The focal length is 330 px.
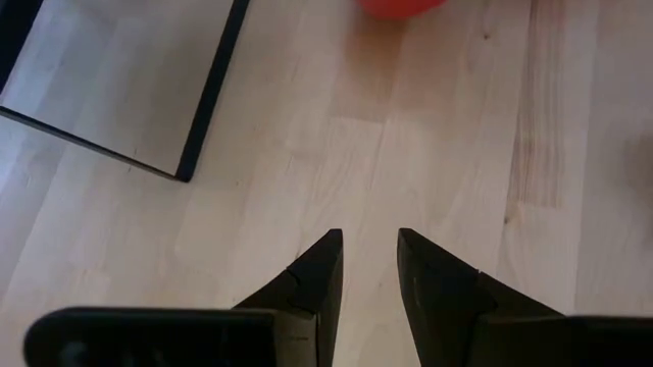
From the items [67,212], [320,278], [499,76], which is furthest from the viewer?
[67,212]

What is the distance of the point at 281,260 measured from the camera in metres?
0.25

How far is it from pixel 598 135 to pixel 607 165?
2.3 centimetres

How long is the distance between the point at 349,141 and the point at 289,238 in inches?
3.48

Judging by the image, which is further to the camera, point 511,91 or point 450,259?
point 511,91

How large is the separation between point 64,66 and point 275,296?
1.280ft

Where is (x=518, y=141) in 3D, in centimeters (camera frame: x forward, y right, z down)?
(24.0, 13.9, -3.4)

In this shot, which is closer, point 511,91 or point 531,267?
point 531,267

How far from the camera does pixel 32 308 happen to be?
10.58 inches

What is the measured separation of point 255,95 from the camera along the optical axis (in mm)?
284

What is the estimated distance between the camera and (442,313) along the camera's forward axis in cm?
6.7

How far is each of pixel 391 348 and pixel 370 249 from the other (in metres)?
0.07

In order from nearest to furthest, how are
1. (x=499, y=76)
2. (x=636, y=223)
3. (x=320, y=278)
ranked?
1. (x=320, y=278)
2. (x=636, y=223)
3. (x=499, y=76)

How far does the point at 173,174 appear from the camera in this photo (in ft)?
0.91

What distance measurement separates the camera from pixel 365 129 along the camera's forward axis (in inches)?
10.26

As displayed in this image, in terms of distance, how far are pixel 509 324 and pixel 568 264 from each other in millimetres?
219

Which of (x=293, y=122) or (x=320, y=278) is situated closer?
(x=320, y=278)

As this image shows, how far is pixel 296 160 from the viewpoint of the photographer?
0.26 meters

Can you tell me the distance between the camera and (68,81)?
32.0 cm

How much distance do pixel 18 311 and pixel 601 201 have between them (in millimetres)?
453

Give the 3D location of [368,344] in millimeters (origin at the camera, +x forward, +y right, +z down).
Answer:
(223, 27, 106)

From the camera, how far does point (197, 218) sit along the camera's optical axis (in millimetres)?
265

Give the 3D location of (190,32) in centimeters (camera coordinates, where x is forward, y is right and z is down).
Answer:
(31.2, -13.2, -14.8)
